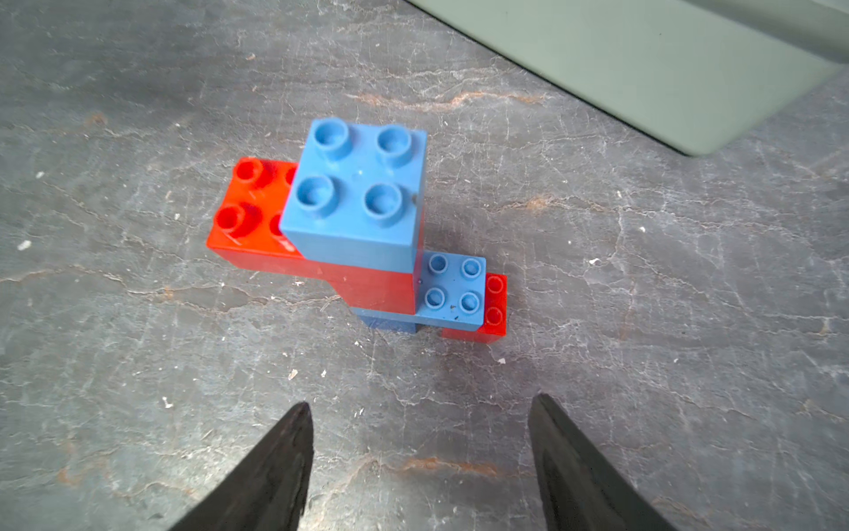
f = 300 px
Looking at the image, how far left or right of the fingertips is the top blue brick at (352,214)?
left: 1.6 centimetres

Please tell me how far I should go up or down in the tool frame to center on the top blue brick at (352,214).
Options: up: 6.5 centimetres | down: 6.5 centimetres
up: 6.5 centimetres

